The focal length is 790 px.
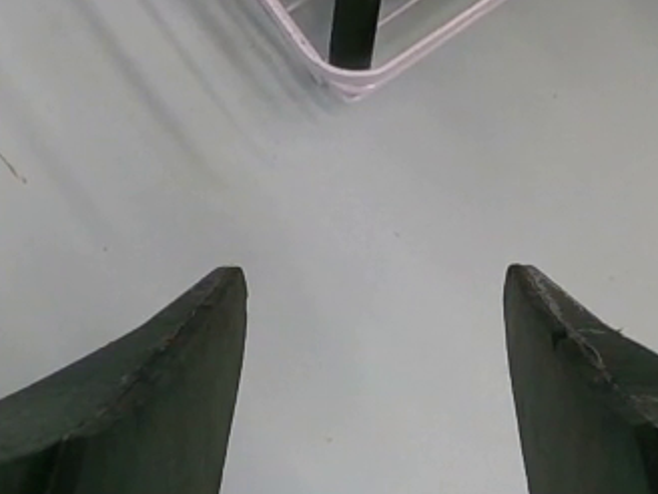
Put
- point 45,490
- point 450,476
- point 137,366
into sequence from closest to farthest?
point 45,490 < point 137,366 < point 450,476

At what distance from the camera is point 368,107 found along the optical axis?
36.8cm

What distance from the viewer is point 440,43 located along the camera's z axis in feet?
1.21

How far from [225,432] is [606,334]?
6.7cm

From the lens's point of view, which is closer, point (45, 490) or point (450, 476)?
point (45, 490)

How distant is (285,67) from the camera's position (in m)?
0.37

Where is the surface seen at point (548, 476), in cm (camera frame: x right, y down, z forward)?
(3.2, 3.3, 11.4)

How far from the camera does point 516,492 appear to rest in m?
0.36

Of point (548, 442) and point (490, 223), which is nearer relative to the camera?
point (548, 442)

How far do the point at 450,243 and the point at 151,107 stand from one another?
0.15 meters

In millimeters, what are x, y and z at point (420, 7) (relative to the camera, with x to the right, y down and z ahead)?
(44, -116, 371)

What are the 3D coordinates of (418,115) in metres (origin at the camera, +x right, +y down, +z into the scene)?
(0.043, -0.063, 0.368)

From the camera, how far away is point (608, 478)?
0.08 meters

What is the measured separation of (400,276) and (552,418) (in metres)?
0.25

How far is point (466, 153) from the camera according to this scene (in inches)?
14.44

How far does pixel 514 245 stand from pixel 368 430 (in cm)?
10.8

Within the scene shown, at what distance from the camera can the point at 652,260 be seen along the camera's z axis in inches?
14.37

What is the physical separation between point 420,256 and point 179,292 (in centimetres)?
11.0

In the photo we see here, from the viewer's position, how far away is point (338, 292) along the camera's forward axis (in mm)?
361

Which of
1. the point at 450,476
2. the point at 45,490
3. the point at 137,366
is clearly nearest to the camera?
the point at 45,490

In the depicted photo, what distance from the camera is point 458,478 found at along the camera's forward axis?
35.7 cm

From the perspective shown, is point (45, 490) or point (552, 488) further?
point (552, 488)

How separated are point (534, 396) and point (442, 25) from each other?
28.0 cm
